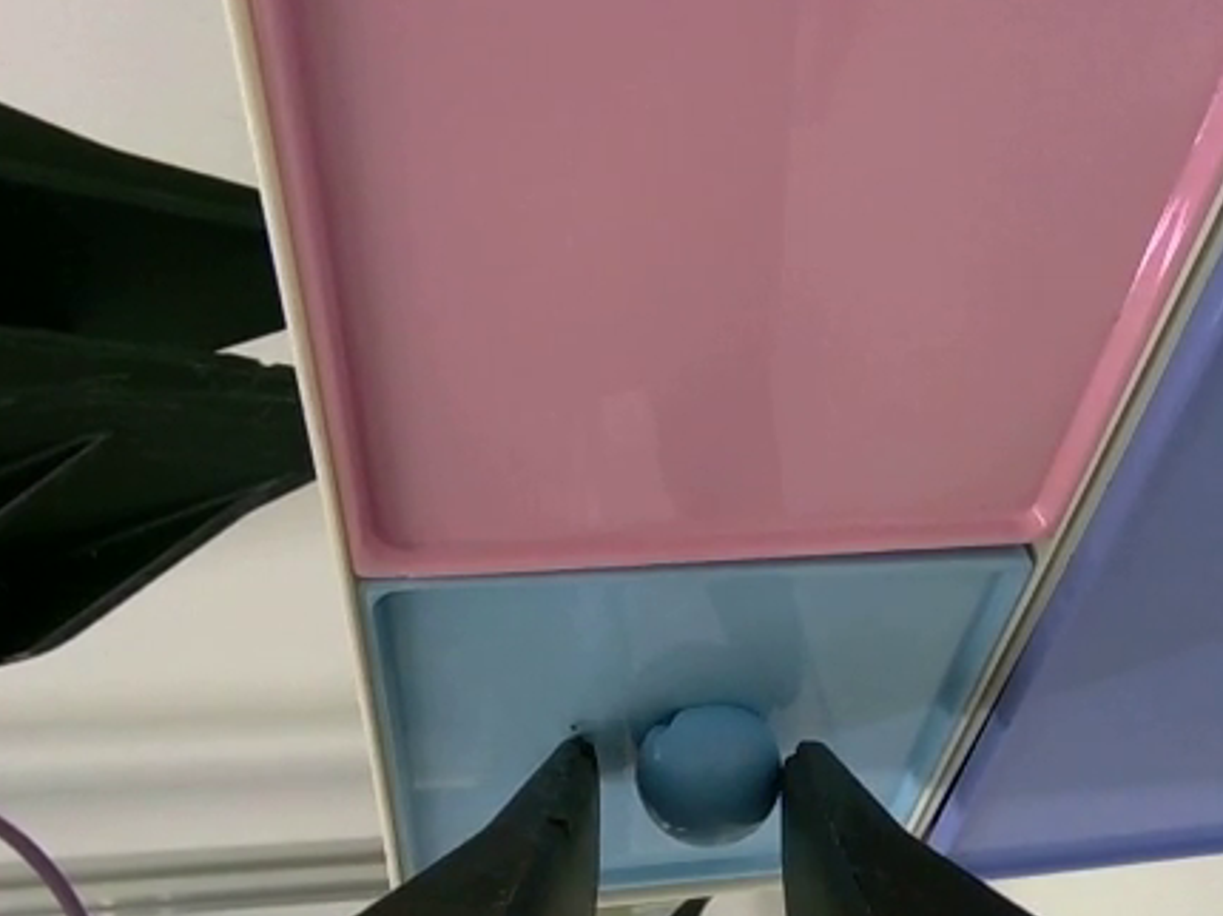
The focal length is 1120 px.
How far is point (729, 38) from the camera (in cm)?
7.8
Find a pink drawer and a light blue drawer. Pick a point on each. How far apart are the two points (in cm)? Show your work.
Pink drawer: pixel (732, 229), depth: about 8.9 cm
Light blue drawer: pixel (857, 655), depth: about 13.5 cm
Difference in the image plane: about 4.0 cm
Depth difference = 13.5 - 8.9 = 4.6 cm
Total distance = sqrt(difference in the image plane^2 + depth difference^2) = sqrt(4.0^2 + 4.6^2) = 6.1 cm
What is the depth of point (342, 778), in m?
0.80
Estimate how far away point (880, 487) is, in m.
0.11
